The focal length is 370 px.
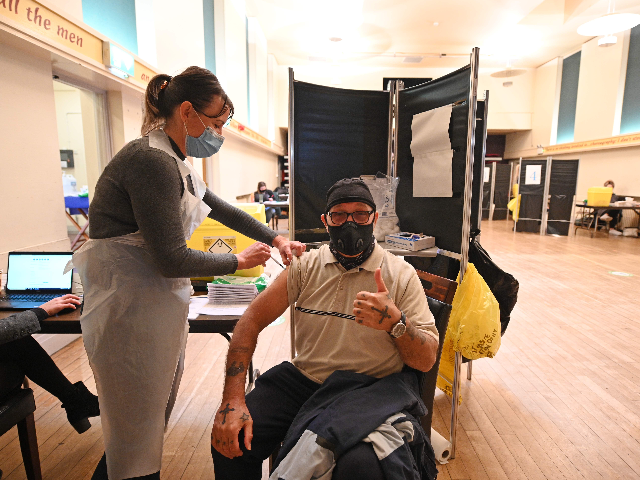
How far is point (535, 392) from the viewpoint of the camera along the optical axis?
2279 millimetres

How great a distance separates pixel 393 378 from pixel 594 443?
1.42 m

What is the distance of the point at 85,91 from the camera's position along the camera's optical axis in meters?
3.89

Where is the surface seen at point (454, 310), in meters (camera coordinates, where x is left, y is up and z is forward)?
(-0.68, -0.36, 1.84)

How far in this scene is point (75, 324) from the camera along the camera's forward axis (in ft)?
4.80

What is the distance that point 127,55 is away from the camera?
12.0 feet

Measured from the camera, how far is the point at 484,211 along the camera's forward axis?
1274 centimetres

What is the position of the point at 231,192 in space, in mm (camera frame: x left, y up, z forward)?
(1810, 978, 7785)

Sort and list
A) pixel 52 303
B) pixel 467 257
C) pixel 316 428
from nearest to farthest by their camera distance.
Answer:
1. pixel 316 428
2. pixel 52 303
3. pixel 467 257

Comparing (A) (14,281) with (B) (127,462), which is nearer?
(B) (127,462)

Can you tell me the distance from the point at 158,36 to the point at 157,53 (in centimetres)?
20

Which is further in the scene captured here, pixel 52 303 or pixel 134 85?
pixel 134 85

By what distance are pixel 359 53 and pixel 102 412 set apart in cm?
1249

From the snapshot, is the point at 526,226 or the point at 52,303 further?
the point at 526,226

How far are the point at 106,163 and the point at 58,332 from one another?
11.8 ft

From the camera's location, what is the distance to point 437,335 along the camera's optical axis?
4.15 feet

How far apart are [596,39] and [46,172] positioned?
1298 centimetres

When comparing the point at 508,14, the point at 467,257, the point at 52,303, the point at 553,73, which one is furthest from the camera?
the point at 553,73

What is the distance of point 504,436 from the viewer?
6.21 feet

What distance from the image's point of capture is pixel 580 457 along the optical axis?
1715mm

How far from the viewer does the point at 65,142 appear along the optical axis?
7.52 metres

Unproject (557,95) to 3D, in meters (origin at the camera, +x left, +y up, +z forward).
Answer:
(-7.95, 4.83, 11.92)

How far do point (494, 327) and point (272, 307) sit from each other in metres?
1.11
